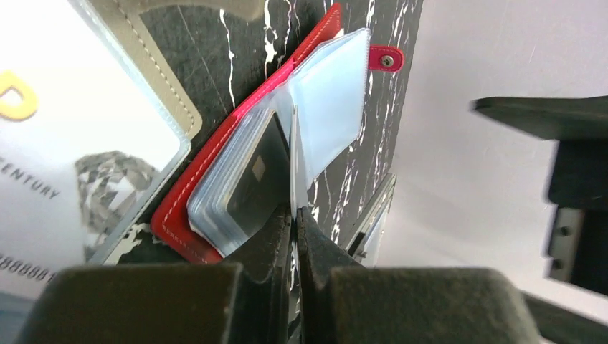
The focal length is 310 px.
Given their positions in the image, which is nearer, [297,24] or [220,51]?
[220,51]

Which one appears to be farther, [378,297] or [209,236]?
[209,236]

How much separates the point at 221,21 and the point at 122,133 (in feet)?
0.205

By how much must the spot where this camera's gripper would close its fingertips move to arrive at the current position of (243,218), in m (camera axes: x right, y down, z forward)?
(-0.021, 0.001, -0.018)

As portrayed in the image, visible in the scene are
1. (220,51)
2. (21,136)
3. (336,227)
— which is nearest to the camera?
(21,136)

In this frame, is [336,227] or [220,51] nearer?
[220,51]

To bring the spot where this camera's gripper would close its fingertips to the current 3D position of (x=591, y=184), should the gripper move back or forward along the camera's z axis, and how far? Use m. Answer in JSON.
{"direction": "forward", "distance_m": 0.020}

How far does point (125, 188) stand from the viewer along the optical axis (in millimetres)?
86

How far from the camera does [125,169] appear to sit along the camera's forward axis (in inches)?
3.34

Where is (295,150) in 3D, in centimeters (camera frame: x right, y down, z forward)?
(-0.2, -1.3, 15.9)

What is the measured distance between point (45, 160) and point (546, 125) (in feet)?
0.671

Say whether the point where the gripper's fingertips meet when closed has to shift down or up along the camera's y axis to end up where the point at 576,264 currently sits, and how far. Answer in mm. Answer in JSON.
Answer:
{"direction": "down", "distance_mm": 34}

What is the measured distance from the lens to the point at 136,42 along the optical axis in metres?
0.084

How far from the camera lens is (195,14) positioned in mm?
106

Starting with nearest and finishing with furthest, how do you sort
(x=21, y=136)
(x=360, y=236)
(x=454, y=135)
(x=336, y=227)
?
(x=21, y=136) → (x=336, y=227) → (x=360, y=236) → (x=454, y=135)

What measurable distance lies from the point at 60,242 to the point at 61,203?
0.010 meters

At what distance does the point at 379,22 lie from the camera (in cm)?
29.1

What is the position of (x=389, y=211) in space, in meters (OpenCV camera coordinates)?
(0.196, 0.079, 0.667)

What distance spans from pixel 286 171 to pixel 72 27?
11.2cm

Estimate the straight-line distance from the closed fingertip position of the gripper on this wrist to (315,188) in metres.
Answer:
0.108

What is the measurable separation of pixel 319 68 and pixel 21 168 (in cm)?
12.7

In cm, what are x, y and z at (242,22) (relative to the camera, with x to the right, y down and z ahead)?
(-2.3, -6.3, 12.8)

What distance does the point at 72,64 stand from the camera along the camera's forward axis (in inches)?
2.61

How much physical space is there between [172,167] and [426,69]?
50.3cm

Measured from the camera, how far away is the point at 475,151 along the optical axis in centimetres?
52.4

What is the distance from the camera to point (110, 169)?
0.265ft

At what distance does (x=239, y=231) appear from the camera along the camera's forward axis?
13.2 cm
